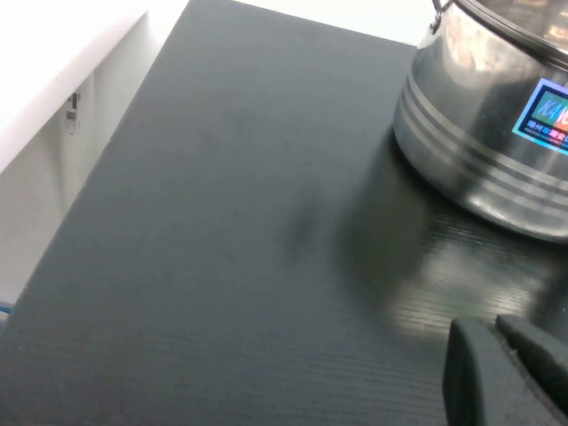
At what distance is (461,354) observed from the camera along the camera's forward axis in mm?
101

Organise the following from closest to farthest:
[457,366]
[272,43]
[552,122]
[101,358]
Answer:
1. [457,366]
2. [101,358]
3. [552,122]
4. [272,43]

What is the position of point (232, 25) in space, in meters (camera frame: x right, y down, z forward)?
(-0.045, -0.186, 0.502)

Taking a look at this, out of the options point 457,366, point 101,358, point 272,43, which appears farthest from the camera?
point 272,43

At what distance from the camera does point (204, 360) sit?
0.238 meters

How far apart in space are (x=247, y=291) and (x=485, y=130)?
7.20 inches

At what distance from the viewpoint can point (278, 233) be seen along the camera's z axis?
31.1cm

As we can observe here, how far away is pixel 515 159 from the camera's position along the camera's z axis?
332 millimetres

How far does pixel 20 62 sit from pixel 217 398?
30.5cm

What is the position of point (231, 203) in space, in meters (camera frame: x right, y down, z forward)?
(-0.030, -0.013, 0.319)

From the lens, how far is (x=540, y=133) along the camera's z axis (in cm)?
31.7

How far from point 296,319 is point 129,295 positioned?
0.082 m

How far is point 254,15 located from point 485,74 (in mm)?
280

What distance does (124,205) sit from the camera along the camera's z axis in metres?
0.296

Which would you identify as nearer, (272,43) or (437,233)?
(437,233)

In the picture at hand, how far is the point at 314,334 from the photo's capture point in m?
0.264

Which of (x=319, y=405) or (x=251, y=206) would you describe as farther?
(x=251, y=206)

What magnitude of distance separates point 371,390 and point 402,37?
17.49 inches

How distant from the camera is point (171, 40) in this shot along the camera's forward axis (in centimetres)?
45.1

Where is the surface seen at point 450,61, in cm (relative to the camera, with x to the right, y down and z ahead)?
(10.9, -10.5, 34.8)

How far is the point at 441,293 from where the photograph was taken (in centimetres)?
30.9

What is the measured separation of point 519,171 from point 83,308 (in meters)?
0.262

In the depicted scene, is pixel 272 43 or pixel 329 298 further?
pixel 272 43
